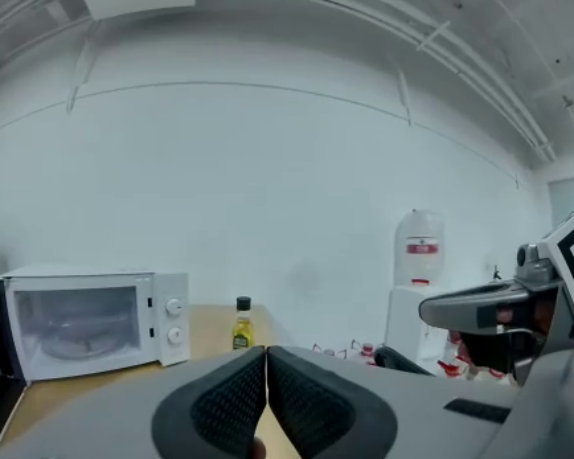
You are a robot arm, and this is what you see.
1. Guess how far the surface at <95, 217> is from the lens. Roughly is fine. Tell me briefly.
85 cm or so.
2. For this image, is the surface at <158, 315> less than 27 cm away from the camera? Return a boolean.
false
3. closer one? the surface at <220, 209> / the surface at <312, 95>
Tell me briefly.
The surface at <220, 209>, it seems.
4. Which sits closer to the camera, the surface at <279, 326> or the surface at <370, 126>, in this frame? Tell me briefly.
I'd say the surface at <279, 326>.
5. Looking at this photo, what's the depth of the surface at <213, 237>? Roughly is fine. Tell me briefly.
102 cm.
